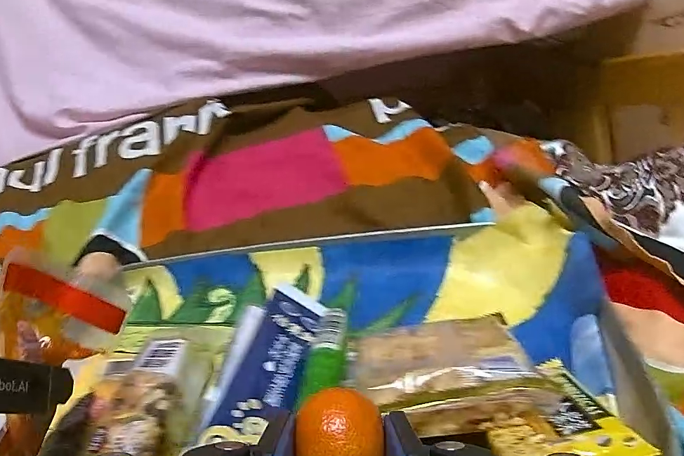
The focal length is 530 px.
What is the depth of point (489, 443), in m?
0.19
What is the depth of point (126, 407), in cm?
25.1
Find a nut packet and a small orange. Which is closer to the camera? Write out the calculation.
Nut packet: pixel (421, 364), depth ~ 21.5 cm
Small orange: pixel (339, 433), depth ~ 12.9 cm
Depths: 12.9 < 21.5
Closer: small orange
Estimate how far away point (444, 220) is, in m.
0.41
